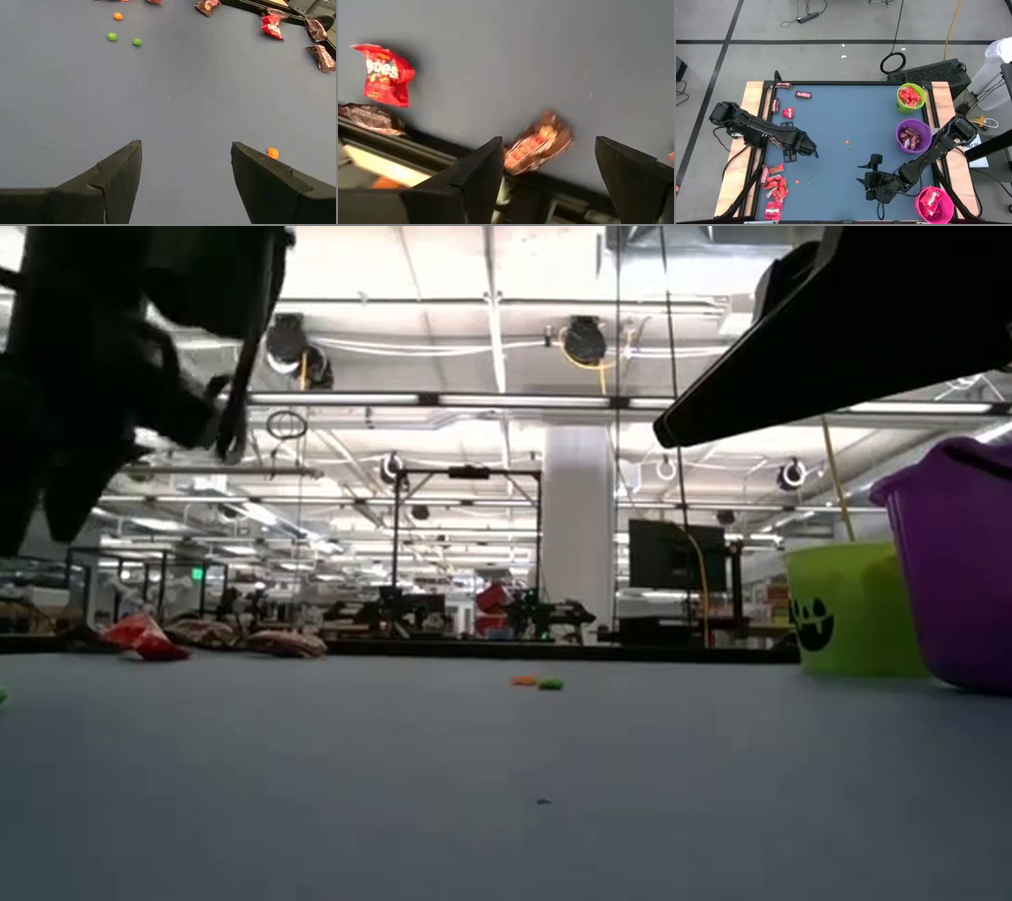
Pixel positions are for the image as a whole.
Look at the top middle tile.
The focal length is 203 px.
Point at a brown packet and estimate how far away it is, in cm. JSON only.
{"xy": [537, 141], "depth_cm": 18.7}
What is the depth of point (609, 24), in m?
0.131
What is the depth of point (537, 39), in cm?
15.1
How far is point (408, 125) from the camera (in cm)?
26.6
